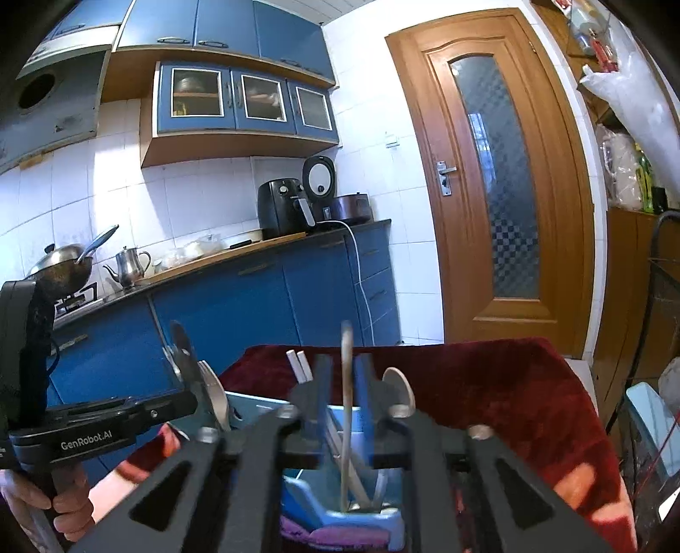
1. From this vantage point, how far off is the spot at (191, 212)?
About 106.1 cm from the camera.
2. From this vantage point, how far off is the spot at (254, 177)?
About 131.2 cm from the camera.
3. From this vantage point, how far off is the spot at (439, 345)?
About 40.6 cm from the camera.
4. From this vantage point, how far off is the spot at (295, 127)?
About 113.6 cm from the camera.
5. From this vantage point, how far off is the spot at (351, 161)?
About 142.8 cm from the camera.
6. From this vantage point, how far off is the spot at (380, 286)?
About 141.0 cm from the camera.
